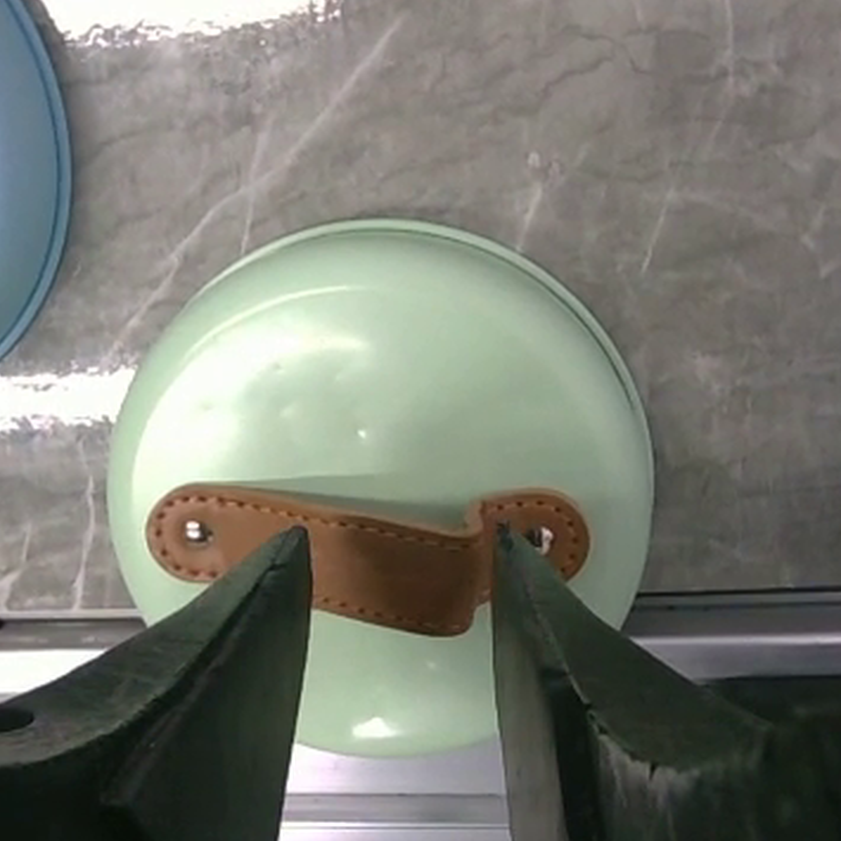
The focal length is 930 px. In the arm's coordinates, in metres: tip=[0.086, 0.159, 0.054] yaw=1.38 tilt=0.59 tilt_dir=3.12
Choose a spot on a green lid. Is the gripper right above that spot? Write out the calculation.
Green lid: pixel (382, 366)
Spot straight below the gripper: (409, 526)
Error right in the image ≈ -0.005 m
Error up in the image ≈ 0.027 m
Image right, in the arm's axes = (cos(yaw), sin(yaw)) = (cos(1.38), sin(1.38)) = (0.190, 0.982)
Image up, in the arm's axes = (-sin(yaw), cos(yaw)) = (-0.982, 0.190)
Move = error right · image right + error up · image up = -0.005 · (0.190, 0.982) + 0.027 · (-0.982, 0.190) = (-0.027, 0.000) m
Target = tip + move = (0.086, 0.159) + (-0.027, 0.000) = (0.059, 0.159) m
Length of the move = √((-0.027)² + 0.000²) = 0.027 m
Lined up (within 0.02 m)? 0.027 ≥ 0.02, so no
